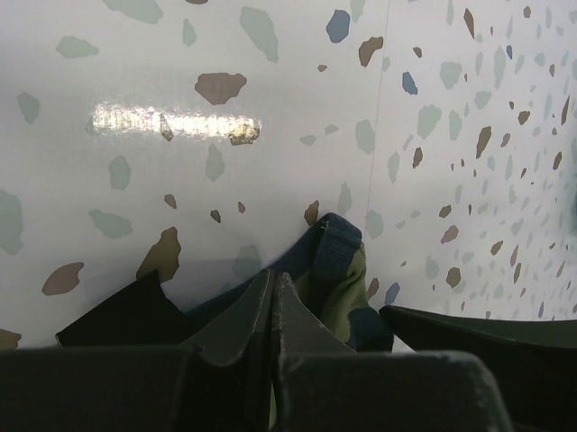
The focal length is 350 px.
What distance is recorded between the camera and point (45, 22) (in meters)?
0.101

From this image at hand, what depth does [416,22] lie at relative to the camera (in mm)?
186

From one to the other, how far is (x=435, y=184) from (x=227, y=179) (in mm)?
144

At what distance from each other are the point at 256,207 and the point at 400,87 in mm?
105

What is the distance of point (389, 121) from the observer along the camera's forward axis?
0.623 ft

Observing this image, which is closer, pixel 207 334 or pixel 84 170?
pixel 207 334

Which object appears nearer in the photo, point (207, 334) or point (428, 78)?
point (207, 334)

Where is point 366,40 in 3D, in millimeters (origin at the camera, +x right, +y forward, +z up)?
(35, 169, 87)

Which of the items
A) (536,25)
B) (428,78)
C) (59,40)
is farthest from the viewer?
(536,25)

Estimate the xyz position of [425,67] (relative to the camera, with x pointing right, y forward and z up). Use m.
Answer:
(0.074, 0.197, 0.086)

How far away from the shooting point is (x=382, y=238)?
8.18 inches

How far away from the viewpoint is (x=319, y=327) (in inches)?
3.40

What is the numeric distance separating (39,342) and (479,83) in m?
0.271

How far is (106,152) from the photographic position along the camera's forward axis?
0.117 metres

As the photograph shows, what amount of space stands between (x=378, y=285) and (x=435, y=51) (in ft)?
0.462

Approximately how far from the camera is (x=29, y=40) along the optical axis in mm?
100

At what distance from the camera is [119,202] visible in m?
0.122

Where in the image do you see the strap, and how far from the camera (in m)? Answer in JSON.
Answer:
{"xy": [338, 256], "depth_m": 0.158}
